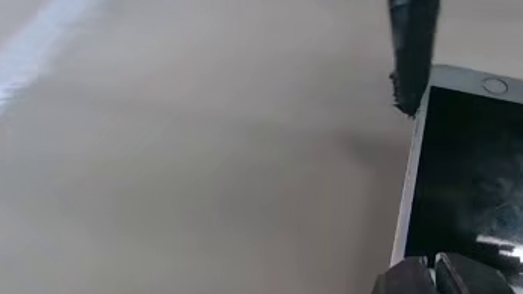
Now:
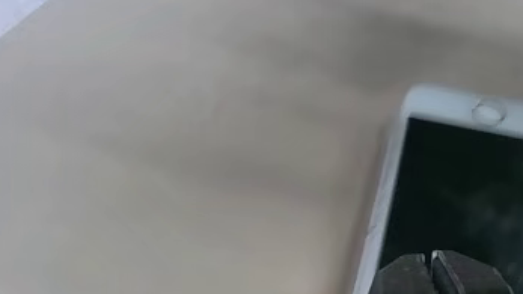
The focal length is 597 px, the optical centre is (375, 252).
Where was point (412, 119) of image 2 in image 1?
moved
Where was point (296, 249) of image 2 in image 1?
out of view
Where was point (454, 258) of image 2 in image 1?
on the gripper
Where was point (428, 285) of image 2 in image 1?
on the gripper
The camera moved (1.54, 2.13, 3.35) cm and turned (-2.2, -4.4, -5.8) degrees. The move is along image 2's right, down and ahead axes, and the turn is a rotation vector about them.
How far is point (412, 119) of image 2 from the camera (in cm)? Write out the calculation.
Match in image 1: it moved, so can't triangulate
Estimated depth ≈ 18.8 cm
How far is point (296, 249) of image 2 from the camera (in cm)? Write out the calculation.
Match in image 1: out of view, so can't triangulate
Estimated depth ≈ 15.6 cm
